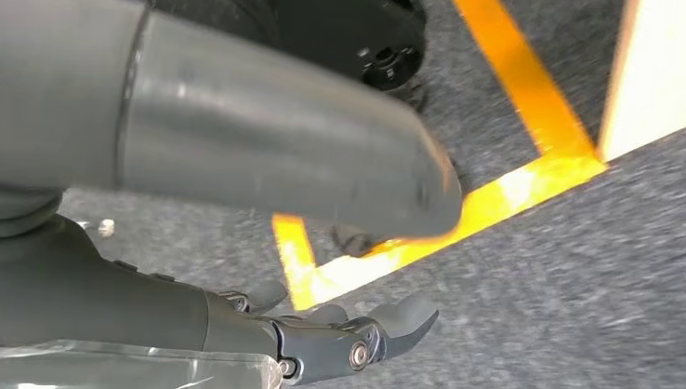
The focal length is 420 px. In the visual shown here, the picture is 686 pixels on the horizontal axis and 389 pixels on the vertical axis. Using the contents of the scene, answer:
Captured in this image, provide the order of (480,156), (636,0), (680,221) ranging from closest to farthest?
1. (636,0)
2. (680,221)
3. (480,156)

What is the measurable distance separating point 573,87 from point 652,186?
19.6cm

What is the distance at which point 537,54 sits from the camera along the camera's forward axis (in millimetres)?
731

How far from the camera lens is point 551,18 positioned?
736mm

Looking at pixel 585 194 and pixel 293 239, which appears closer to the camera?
pixel 585 194

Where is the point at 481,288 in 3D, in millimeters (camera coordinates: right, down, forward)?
(222, 150, 669)

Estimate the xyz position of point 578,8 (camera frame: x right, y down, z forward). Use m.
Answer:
(0.401, -0.316, 0.719)

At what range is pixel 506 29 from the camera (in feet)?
2.528

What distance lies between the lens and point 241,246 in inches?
36.12

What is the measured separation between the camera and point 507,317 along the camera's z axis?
64.2 centimetres

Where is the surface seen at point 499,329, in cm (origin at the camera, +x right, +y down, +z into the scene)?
(24.1, 20.9, 64.2)

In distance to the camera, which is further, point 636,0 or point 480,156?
point 480,156

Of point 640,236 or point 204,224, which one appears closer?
point 640,236

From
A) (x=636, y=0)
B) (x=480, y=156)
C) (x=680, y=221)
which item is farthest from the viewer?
(x=480, y=156)

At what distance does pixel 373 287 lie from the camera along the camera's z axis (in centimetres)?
75.1

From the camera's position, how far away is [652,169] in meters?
0.605

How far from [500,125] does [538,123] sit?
0.060m

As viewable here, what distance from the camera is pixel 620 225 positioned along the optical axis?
605mm

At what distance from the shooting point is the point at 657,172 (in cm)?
60.2

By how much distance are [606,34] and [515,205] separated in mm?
316

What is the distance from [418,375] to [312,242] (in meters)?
0.313

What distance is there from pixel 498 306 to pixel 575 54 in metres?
0.436

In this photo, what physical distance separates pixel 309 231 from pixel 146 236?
0.509 meters
